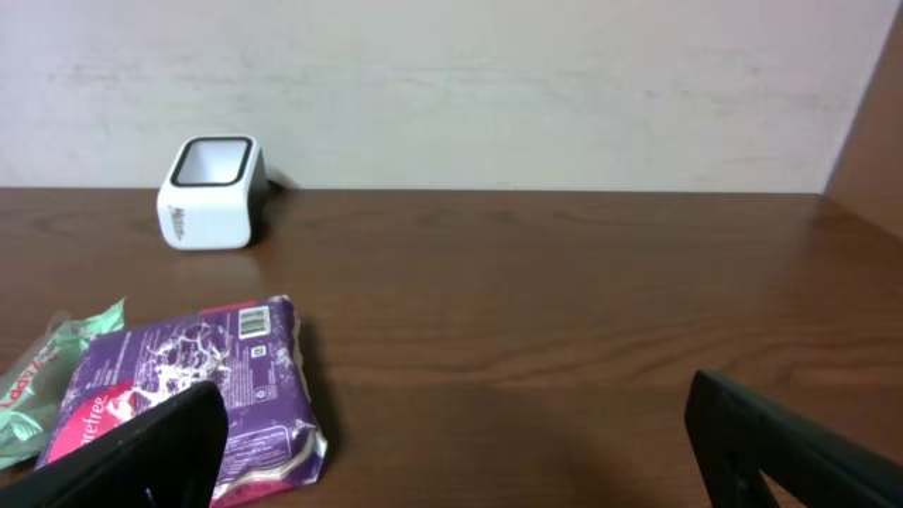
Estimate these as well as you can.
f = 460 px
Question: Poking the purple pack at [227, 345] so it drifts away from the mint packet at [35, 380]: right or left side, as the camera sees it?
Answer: Left.

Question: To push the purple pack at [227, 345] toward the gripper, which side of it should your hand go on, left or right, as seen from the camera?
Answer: Left.

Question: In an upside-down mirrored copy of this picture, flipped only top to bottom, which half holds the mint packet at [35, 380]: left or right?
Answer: Left.

